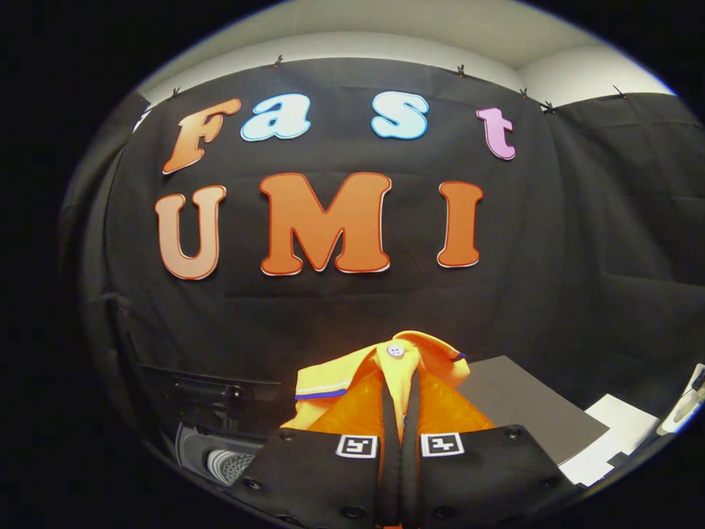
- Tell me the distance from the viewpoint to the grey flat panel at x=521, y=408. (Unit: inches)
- Around 9.5 inches.
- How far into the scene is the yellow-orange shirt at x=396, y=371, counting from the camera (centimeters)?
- Around 12.0 centimeters.
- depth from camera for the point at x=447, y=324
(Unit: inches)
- Around 29.3 inches.
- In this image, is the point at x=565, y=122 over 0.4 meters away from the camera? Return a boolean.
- True
